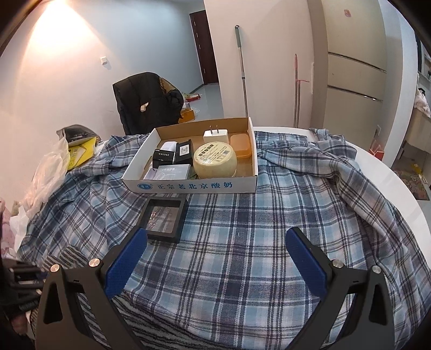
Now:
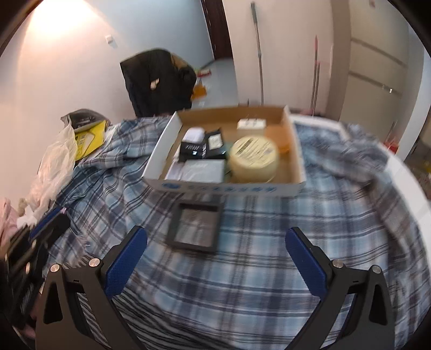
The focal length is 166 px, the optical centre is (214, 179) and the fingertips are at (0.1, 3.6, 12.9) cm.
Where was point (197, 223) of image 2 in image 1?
[164, 217]
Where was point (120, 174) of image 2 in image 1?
[105, 180]
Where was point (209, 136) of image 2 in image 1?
[181, 146]
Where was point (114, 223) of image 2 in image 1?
[96, 219]
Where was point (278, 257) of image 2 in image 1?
[235, 244]
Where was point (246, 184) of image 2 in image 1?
[204, 179]
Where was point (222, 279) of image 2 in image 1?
[183, 265]
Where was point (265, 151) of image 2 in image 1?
[223, 152]
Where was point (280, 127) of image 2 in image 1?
[245, 136]
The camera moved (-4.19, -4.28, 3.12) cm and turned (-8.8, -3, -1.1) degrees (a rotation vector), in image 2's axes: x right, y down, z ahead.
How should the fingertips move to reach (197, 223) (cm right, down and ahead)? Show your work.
In image 1: (164, 217)
Lens distortion: small
With the camera's turn undone = (164, 217) rotated by (8.8, 3, 1.1) degrees = (174, 190)
Disparity in y = 190 - 223 = -33 px
Pixels from centre = 190 - 179 = 11 px
Depth = (focal length * move down - pixels from centre * move ahead) / disparity = (166 * (-4.28) - 11 * 3.12) / (-33) = (-710.48 - 34.32) / (-33) = -744.8 / (-33) = 22.6 cm
Right of the camera: about -2.5 cm
Down from the camera: about 6.1 cm
From the fingertips = (right, down, depth) - fingertips = (-2.5, 6.1, 22.6) - (0.1, 3.6, 12.9) = (-2.6, 2.5, 9.7) cm
Between the fingers? no
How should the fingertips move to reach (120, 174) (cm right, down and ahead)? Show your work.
In image 1: (105, 180)
Lens distortion: significant, but it mostly cancels in the depth
With the camera's turn undone = (105, 180) rotated by (8.8, 3, 1.1) degrees = (116, 153)
Disparity in y = 153 - 174 = -21 px
Pixels from centre = 153 - 179 = -26 px
Depth = (focal length * move down - pixels from centre * move ahead) / disparity = (166 * (-4.28) - (-26) * 3.12) / (-21) = (-710.48 - (-81.12)) / (-21) = -629.36 / (-21) = 30.0 cm
Right of the camera: about -19.2 cm
Down from the camera: about -1.1 cm
From the fingertips = (right, down, depth) - fingertips = (-19.2, -1.1, 30.0) - (0.1, 3.6, 12.9) = (-19.3, -4.7, 17.1) cm
Between the fingers? no
